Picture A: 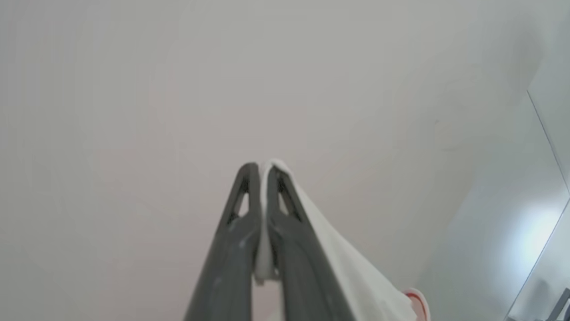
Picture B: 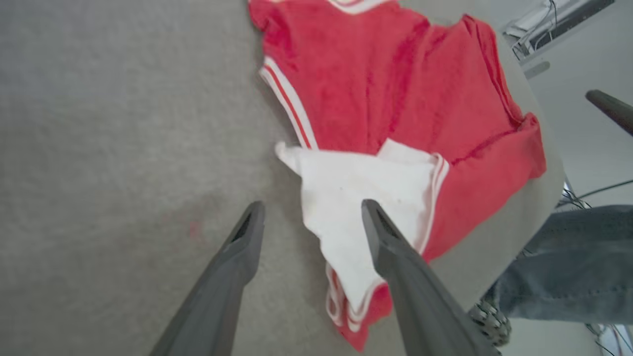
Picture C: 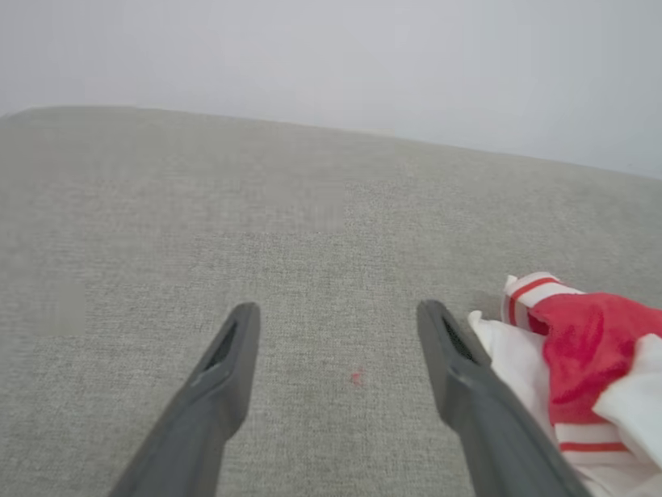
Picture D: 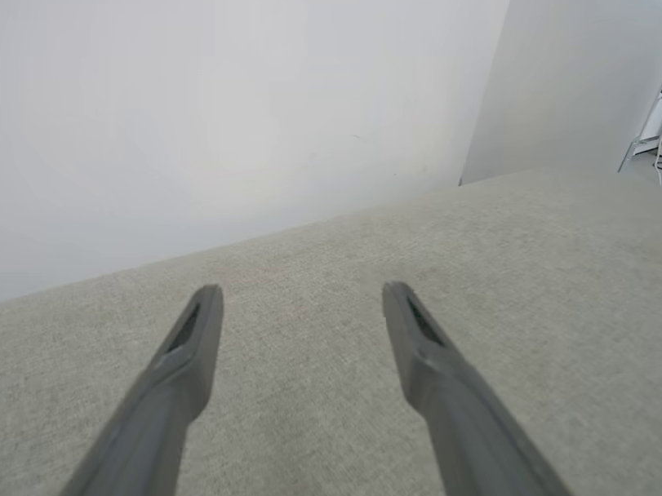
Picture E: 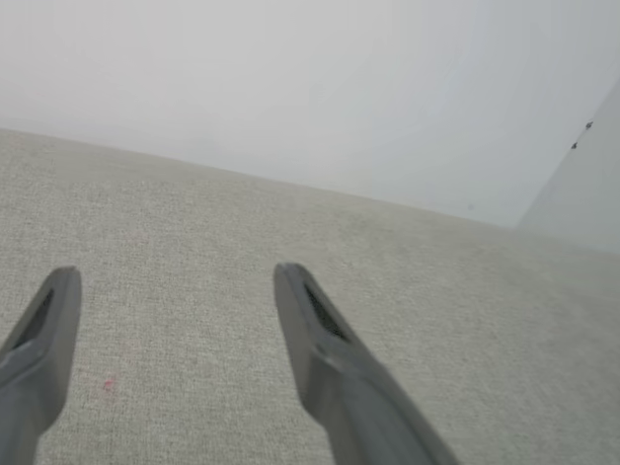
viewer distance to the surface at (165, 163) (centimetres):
46
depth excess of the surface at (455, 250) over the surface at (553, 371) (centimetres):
11
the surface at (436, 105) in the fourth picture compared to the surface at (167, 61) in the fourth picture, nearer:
surface at (167, 61) in the fourth picture
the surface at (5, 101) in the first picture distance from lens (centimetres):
24
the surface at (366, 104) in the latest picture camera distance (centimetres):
71
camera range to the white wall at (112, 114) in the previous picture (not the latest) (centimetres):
32
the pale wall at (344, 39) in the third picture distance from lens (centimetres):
50
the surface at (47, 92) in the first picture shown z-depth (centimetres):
25
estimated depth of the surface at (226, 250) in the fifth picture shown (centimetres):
36
